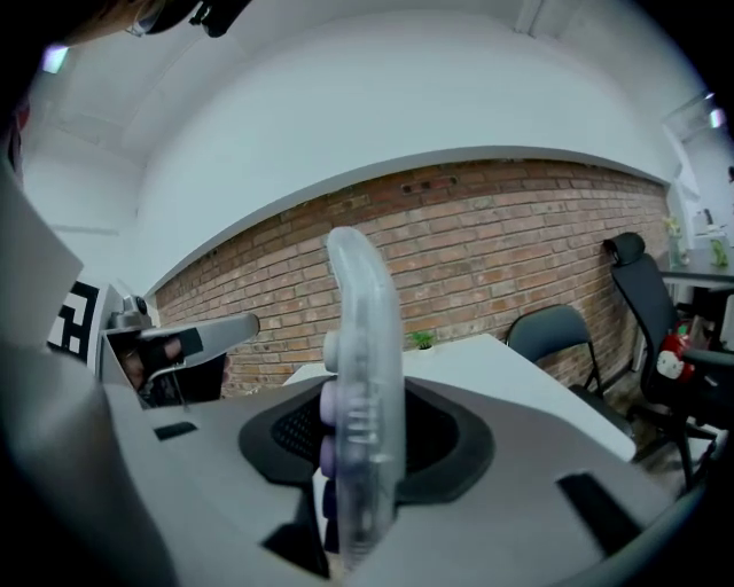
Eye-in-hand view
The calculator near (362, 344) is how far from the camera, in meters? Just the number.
0.084
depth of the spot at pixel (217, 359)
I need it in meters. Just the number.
0.132
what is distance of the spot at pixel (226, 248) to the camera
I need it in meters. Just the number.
0.775
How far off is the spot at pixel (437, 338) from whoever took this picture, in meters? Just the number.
0.624
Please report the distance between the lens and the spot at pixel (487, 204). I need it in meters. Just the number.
0.549
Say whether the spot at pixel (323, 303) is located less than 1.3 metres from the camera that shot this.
Yep.
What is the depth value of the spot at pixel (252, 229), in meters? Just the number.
0.733
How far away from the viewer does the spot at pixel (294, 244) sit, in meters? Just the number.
0.699
